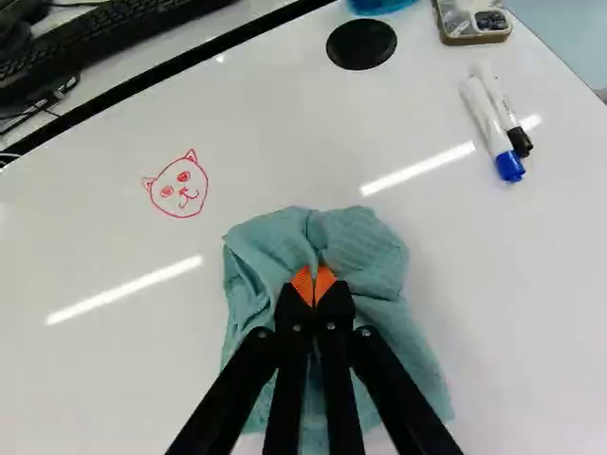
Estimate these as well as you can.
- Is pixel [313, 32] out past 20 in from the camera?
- no
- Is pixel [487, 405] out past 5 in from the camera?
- yes
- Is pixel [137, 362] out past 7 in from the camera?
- yes
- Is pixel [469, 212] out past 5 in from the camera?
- yes
